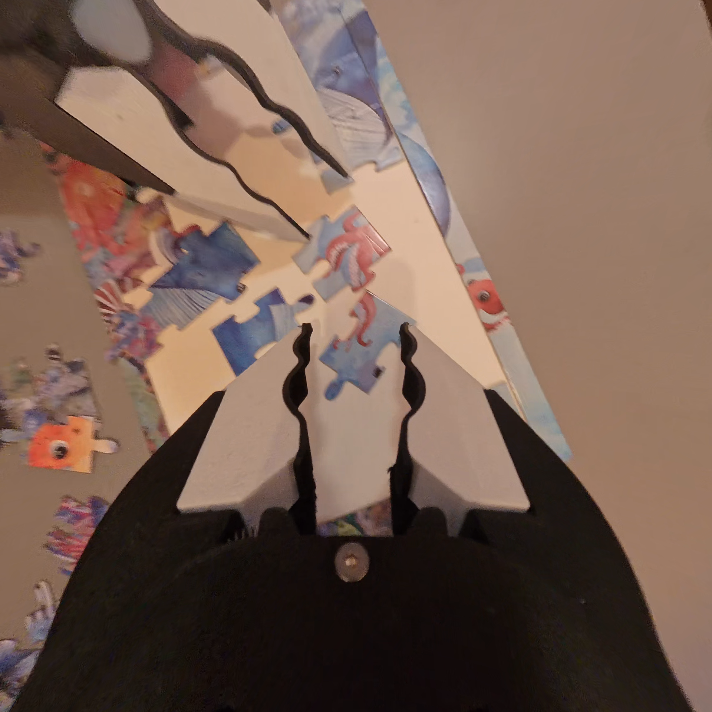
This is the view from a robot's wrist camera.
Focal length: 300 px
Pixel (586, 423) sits 15.3 cm from the camera.
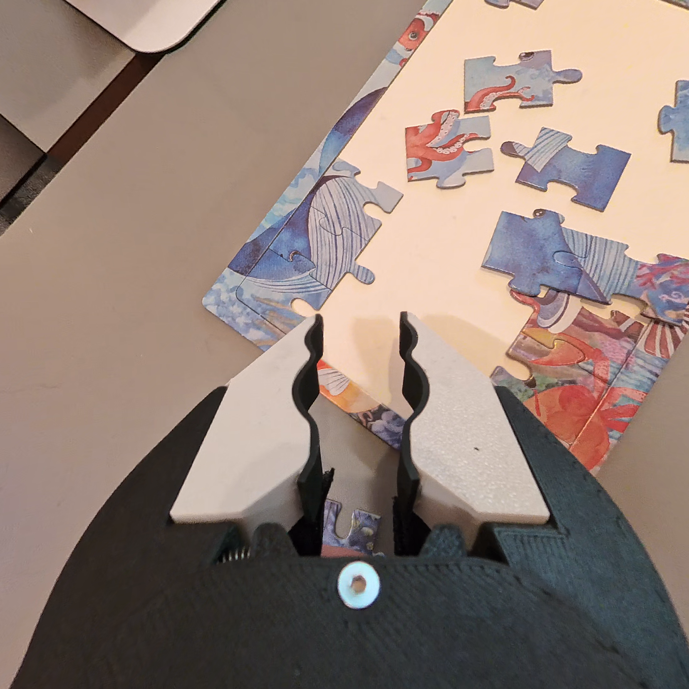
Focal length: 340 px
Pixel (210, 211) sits 21.1 cm from the camera.
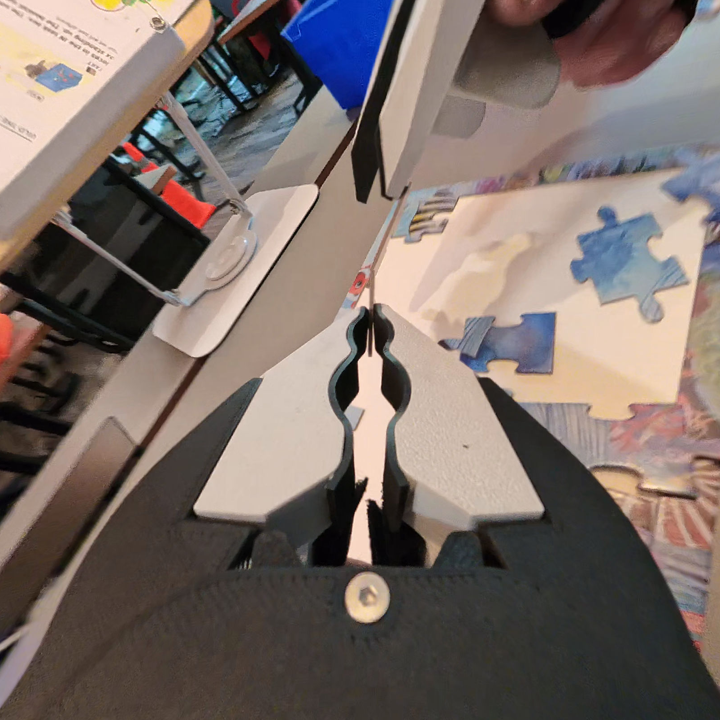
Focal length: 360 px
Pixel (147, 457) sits 32.0 cm from the camera.
